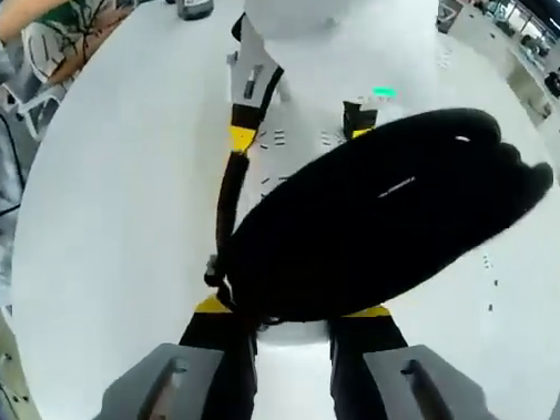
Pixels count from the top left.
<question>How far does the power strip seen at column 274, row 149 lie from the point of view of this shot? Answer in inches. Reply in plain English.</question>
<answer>7.7 in, roughly.</answer>
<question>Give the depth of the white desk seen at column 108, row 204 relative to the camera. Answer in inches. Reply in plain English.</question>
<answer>Estimated at 7.3 in.</answer>
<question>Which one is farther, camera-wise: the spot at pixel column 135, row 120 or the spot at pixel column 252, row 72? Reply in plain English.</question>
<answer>The spot at pixel column 135, row 120 is the farther one.</answer>
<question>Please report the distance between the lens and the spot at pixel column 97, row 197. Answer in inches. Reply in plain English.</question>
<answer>It's roughly 7.4 in from the lens.</answer>
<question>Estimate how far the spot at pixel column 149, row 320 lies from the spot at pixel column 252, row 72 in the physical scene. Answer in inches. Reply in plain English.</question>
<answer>They're about 8.0 in apart.</answer>
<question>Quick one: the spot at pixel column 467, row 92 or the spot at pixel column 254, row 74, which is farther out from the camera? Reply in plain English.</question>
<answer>It's the spot at pixel column 467, row 92.</answer>
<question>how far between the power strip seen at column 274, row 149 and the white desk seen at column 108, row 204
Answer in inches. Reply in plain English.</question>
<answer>Around 6.8 in.</answer>
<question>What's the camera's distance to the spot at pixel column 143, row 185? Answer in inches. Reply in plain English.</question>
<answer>I'd say 7.7 in.</answer>
